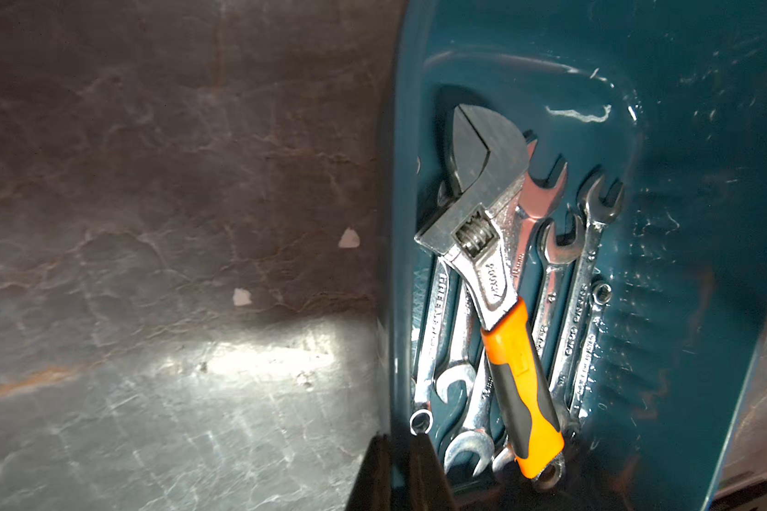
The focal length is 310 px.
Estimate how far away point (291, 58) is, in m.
0.11
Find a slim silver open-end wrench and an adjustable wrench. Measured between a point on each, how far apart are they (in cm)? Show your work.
Slim silver open-end wrench: pixel (600, 295), depth ≈ 18.0 cm
Adjustable wrench: pixel (465, 236), depth ≈ 13.4 cm
Difference across the image ≈ 9.2 cm
Depth difference = 18.0 − 13.4 = 4.6 cm
Straight-line distance = √(difference across the image² + depth difference²) = √(9.2² + 4.6²) = 10.3 cm
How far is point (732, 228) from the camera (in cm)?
13.6
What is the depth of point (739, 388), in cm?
13.9
